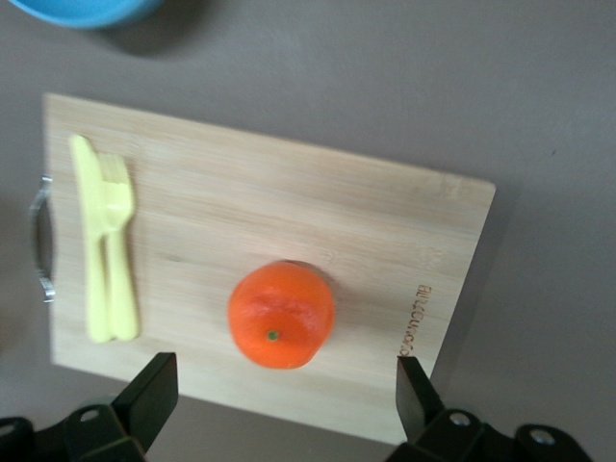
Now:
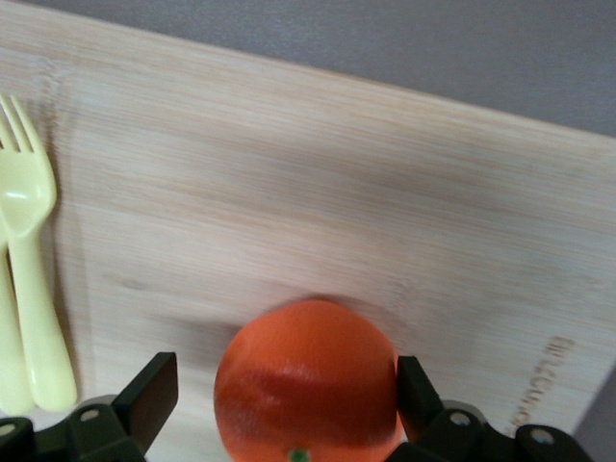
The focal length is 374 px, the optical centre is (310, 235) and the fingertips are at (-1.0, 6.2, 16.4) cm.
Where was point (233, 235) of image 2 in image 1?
[232, 227]
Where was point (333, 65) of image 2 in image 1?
[284, 134]
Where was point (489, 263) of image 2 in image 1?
[376, 241]
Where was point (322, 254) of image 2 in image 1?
[283, 238]
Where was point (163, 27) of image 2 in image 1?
[194, 116]
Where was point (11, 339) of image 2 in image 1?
[101, 294]
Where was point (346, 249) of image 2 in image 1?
[296, 235]
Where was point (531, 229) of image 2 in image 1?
[397, 221]
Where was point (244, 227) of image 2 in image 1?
[239, 223]
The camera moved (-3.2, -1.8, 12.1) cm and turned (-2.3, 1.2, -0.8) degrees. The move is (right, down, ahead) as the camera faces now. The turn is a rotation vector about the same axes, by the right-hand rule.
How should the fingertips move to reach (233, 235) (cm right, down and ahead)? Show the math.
Match in image 1: (232, 227)
Lens distortion: small
Corrected for the turn = (232, 227) rotated by (2.3, -1.2, 0.8) degrees = (224, 211)
Parallax in y = 211 − 235 = -24 px
Pixels from centre = 211 − 235 = -24 px
Depth = (focal length × move down − pixels from centre × move ahead) / parallax = (374 × (-1.8) − (-24) × 12.1) / (-24) = (-673.2 − (-290.4)) / (-24) = -382.8 / (-24) = 16.0 cm
Right of the camera = (x − centre x) × depth / focal length = (233 − 310) × 16.0 / 374 = -3.3 cm
Down from the camera = (y − centre y) × depth / focal length = (235 − 235) × 16.0 / 374 = 0.0 cm
Offset = (right, down, depth) − fingertips = (-3.3, 0.0, 16.0) − (-1.0, 6.2, 16.4) = (-2.3, -6.2, -0.4) cm
Between the fingers? no
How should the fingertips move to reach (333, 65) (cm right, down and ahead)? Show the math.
Match in image 1: (284, 134)
Lens distortion: small
Corrected for the turn = (284, 134) rotated by (2.3, -1.2, 0.8) degrees = (277, 117)
Parallax in x = 277 − 333 = -56 px
Pixels from centre = 277 − 310 = -33 px
Depth = (focal length × move right − pixels from centre × move ahead) / parallax = (374 × (-3.2) − (-33) × 12.1) / (-56) = (-1196.8 − (-399.3)) / (-56) = -797.5 / (-56) = 14.2 cm
Right of the camera = (x − centre x) × depth / focal length = (333 − 310) × 14.2 / 374 = 0.9 cm
Down from the camera = (y − centre y) × depth / focal length = (65 − 235) × 14.2 / 374 = -6.5 cm
Offset = (right, down, depth) − fingertips = (0.9, -6.5, 14.2) − (-1.0, 6.2, 16.4) = (1.9, -12.7, -2.2) cm
Between the fingers? no
